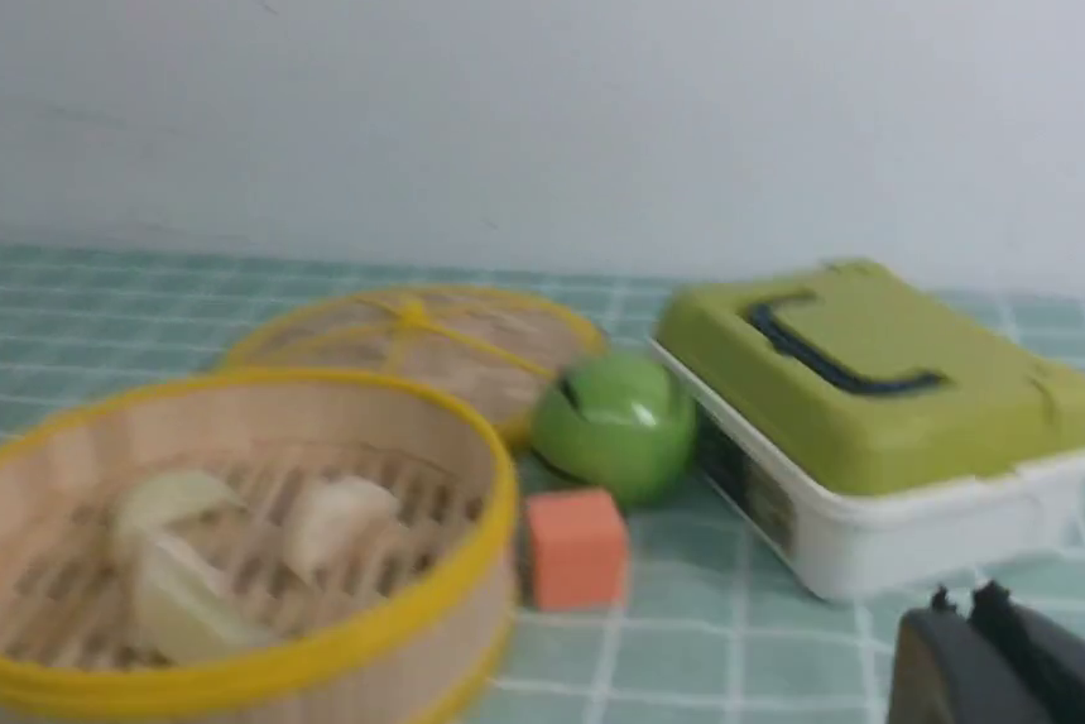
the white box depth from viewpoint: 42.7cm
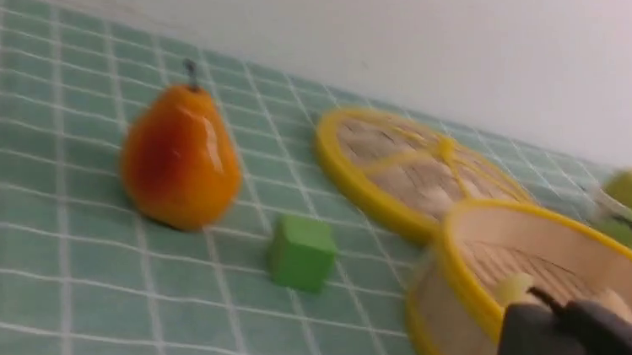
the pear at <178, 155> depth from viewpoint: 46.1cm
